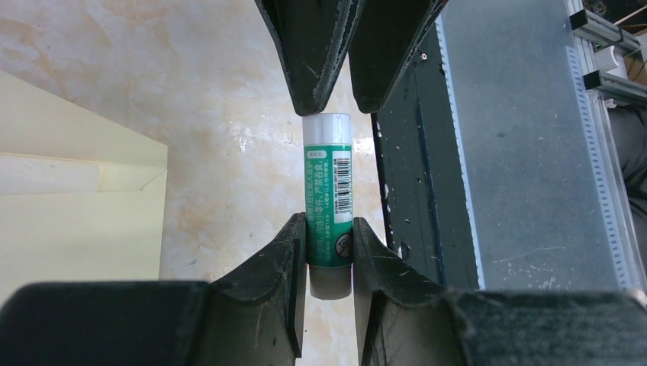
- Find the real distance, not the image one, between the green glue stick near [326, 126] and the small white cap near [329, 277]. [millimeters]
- Looks like 59 mm.
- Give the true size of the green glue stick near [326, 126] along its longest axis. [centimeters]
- That's around 7.3 cm.
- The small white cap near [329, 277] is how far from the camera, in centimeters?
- Looks like 12.9 cm.
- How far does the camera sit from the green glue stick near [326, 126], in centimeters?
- 12.4 cm.
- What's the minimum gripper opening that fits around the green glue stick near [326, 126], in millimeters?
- Close to 18 mm.
